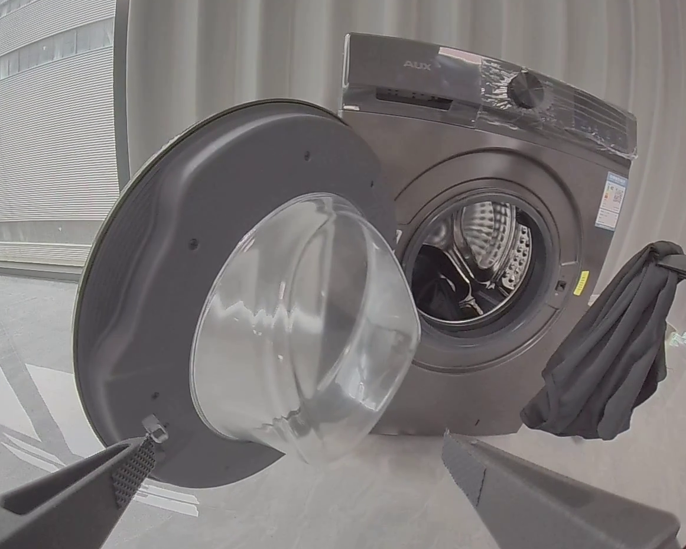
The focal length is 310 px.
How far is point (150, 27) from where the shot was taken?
69.8 centimetres

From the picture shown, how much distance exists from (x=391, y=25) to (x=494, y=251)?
728 millimetres

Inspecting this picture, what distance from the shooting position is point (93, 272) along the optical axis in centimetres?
15.0

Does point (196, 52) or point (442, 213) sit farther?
point (196, 52)

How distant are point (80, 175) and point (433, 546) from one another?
171.2 cm

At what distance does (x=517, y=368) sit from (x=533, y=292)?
0.18 m

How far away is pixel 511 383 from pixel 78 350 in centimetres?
79.9

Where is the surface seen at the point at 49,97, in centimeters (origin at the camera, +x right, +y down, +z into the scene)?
(-121.4, -79.5, 83.3)

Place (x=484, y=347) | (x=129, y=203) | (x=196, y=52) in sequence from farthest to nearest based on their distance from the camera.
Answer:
1. (x=196, y=52)
2. (x=484, y=347)
3. (x=129, y=203)

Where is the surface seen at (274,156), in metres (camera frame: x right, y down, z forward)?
(-0.051, -0.091, 0.223)

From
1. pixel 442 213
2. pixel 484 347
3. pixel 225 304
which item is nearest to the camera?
pixel 225 304

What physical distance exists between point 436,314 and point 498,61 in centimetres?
55.6

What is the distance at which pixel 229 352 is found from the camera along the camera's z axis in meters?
0.22

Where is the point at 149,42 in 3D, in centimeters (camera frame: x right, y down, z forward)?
(-58.5, -76.2, 72.0)

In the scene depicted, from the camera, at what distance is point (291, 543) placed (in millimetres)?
451

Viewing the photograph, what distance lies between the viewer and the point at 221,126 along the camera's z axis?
19.2 centimetres

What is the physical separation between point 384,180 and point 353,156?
0.09 metres

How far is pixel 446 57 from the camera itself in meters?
0.41

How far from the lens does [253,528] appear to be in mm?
462

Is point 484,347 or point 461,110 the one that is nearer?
point 461,110

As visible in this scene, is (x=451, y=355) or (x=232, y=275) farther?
(x=451, y=355)

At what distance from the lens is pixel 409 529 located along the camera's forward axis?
0.51m

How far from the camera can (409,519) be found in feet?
1.75
